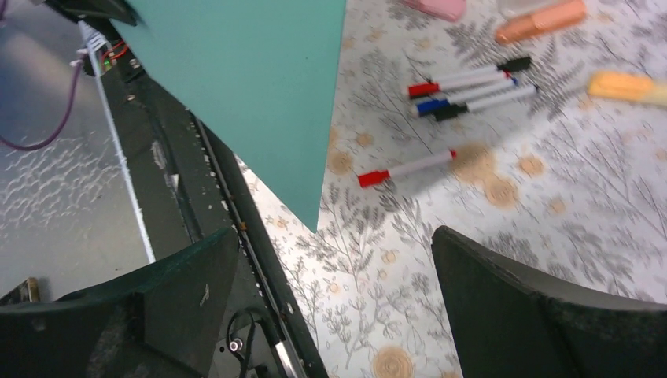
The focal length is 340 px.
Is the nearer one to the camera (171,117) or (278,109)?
(278,109)

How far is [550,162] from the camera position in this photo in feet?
1.082

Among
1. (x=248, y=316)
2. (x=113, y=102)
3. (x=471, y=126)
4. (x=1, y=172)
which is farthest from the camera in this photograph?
(x=1, y=172)

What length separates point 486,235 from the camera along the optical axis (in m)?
0.333

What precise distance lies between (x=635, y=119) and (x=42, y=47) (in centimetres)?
89.2

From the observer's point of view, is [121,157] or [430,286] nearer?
[430,286]

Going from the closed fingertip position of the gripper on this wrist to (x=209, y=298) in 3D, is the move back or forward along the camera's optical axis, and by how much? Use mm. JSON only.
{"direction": "back", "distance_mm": 34}

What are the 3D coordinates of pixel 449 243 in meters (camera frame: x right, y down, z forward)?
(0.042, 0.019, 0.127)

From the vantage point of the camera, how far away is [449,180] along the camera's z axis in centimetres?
35.5

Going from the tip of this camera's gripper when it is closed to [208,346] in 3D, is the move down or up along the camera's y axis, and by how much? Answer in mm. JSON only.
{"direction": "down", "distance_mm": 34}

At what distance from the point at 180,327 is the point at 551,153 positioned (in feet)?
1.167

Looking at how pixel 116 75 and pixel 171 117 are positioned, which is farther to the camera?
pixel 116 75

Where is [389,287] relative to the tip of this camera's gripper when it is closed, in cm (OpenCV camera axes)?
(5.5, 7.9, 19.9)

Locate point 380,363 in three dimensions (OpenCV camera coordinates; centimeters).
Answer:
(4.3, 16.9, 33.5)

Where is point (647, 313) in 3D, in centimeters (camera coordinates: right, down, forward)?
(4.3, 1.7, 4.6)

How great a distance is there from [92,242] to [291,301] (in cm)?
31.2

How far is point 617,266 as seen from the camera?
29.6 centimetres

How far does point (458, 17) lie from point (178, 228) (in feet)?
1.402

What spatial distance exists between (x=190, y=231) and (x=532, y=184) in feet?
1.291

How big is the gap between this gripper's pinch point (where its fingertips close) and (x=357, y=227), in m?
0.225

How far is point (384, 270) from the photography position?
354 millimetres

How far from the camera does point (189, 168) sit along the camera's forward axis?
45.3 cm

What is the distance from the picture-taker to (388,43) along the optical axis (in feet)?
1.344

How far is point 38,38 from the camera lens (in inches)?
24.49

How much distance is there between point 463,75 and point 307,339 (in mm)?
331

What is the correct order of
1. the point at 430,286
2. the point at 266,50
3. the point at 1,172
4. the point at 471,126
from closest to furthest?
the point at 266,50 < the point at 430,286 < the point at 471,126 < the point at 1,172

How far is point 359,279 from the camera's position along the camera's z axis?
1.177 ft
